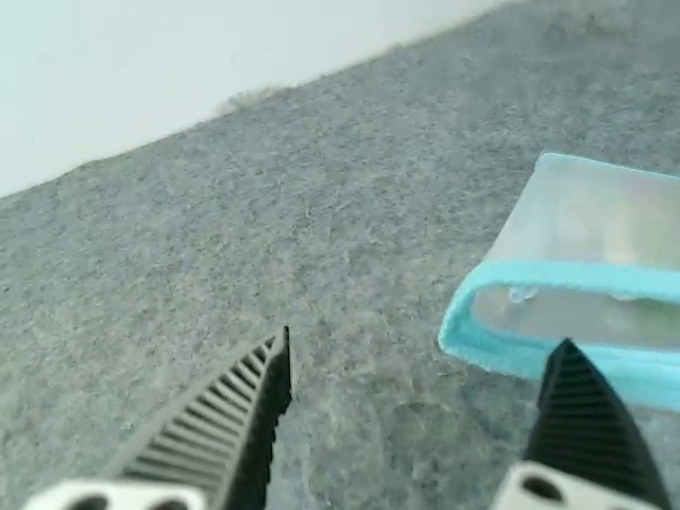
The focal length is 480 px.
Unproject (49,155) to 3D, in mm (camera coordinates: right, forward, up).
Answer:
(-221, 368, 78)

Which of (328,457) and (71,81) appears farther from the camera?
(71,81)

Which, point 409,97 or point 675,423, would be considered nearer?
point 675,423

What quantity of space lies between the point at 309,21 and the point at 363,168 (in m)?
0.148

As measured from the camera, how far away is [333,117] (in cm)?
34.2

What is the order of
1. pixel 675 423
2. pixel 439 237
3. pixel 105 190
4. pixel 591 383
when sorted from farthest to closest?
pixel 105 190, pixel 439 237, pixel 675 423, pixel 591 383

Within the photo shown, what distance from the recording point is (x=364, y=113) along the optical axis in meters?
0.337

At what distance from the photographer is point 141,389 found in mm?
246

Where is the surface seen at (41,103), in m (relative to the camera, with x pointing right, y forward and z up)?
(-0.213, 0.345, 0.111)

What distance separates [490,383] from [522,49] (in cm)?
24.7

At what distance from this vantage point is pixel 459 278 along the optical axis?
0.799ft

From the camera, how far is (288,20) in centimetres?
37.0

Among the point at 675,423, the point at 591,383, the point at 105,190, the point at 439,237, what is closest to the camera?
the point at 591,383

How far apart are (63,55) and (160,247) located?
156mm

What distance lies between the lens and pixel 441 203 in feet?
0.901

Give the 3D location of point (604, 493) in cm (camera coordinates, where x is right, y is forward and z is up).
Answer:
(4.0, 7.2, -3.5)

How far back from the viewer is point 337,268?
264mm

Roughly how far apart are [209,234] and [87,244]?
0.285 ft

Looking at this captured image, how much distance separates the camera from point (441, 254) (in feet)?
0.835

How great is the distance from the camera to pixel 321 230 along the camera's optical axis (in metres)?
0.283

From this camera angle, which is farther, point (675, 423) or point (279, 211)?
point (279, 211)

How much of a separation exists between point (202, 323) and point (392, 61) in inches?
9.49

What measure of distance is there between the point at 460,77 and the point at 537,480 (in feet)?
1.022
